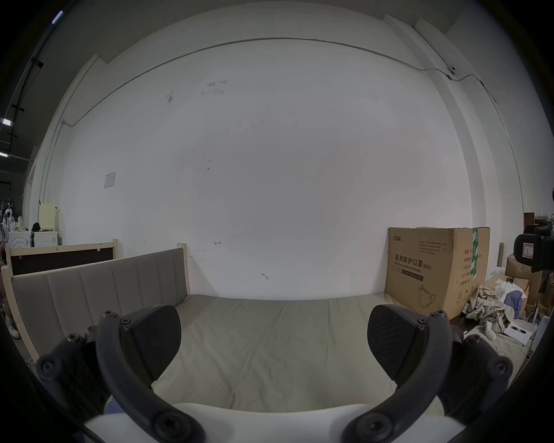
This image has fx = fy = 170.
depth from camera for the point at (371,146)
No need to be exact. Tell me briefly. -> That's 113 centimeters.
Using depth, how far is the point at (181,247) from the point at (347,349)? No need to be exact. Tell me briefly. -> Estimated: 119 centimeters.
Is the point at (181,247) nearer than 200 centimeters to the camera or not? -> yep
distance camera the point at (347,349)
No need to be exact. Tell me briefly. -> Close to 52 centimeters.
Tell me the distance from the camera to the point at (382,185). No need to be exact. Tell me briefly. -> Looks like 112 centimeters.
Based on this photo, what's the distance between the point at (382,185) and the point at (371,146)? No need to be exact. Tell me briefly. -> About 32 centimeters, straight-line.
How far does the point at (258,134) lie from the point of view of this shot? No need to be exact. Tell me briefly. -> I'd estimate 116 centimeters.
